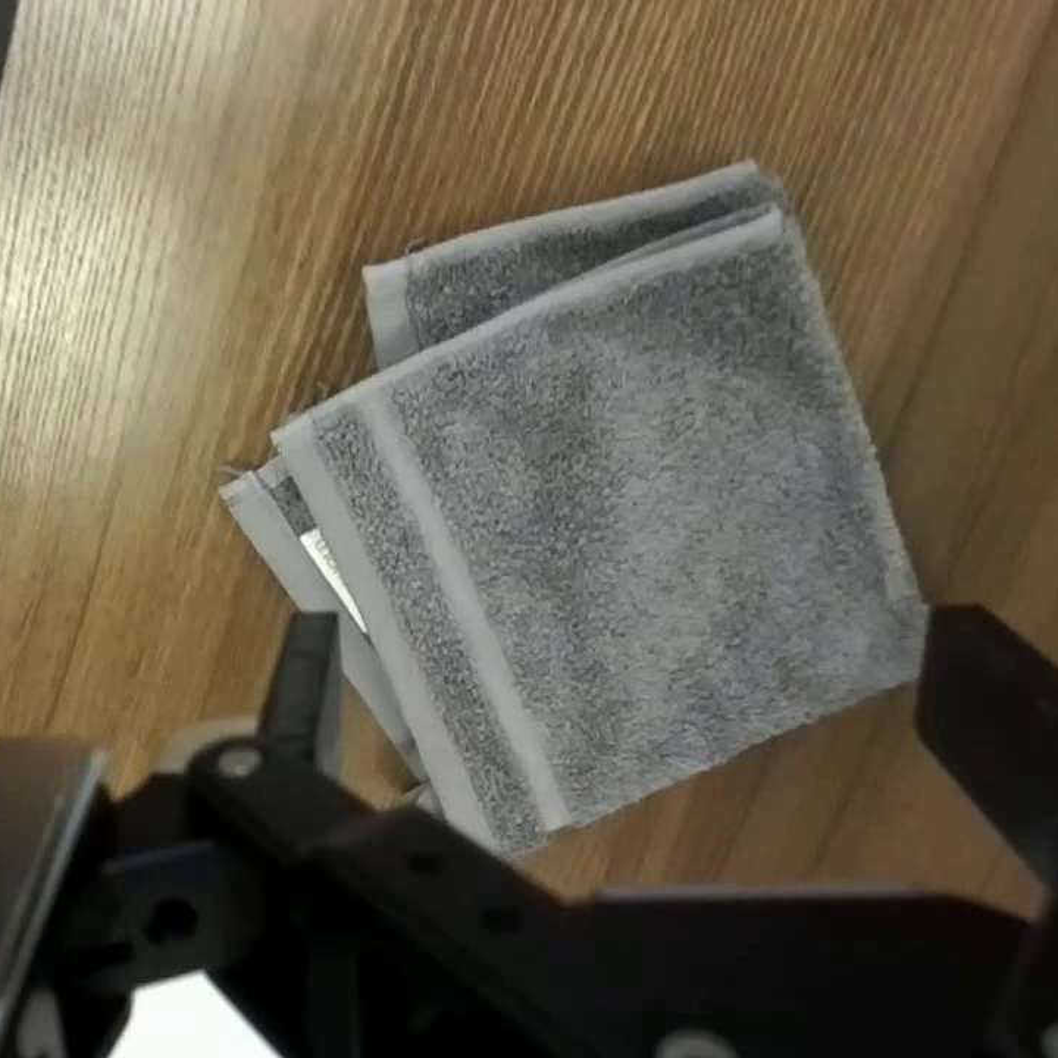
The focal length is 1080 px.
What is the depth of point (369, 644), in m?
0.371
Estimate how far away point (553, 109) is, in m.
0.327
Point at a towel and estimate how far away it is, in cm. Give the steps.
Position in the image: (594, 490)
Edge pixels: (356, 601), (849, 381)
Span in the image = √((849 − 356)² + (601 − 381)²) = 540 px
True span ≈ 17.2 cm
Distance from the camera = focal length × true span ÷ span in the image = 1080 × 17.2 ÷ 540 = 34.4 cm
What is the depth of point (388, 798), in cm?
39.6
